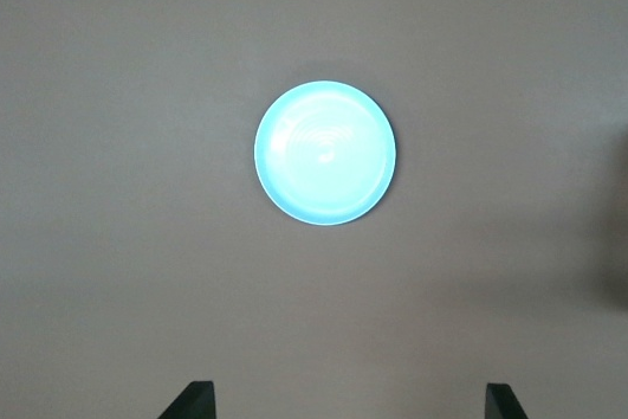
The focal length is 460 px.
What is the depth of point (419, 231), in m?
0.623
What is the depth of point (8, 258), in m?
0.653
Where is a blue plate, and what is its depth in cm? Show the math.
Location: (325, 144)
Edges: (325, 82), (325, 224)
Size in pixels = 224 − 82 = 142 px
Actual size ≈ 18.3 cm
Depth = focal length × actual size / size in pixels = 460 × 18.3 / 142 = 59.3 cm
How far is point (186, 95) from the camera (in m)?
0.609
